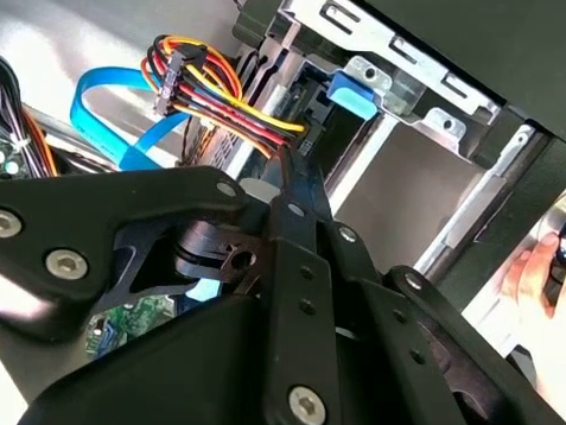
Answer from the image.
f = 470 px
closer to camera (the point at x=16, y=35 vs the point at x=338, y=230):
The point at x=338, y=230
the point at x=266, y=0 farther than the point at x=245, y=378 by:
56 mm
the point at x=414, y=238 vs the point at x=389, y=13 nearer:
The point at x=389, y=13
the point at x=178, y=226 z-depth:
111 mm
distance the point at x=266, y=0 to the point at x=338, y=230:
68 mm
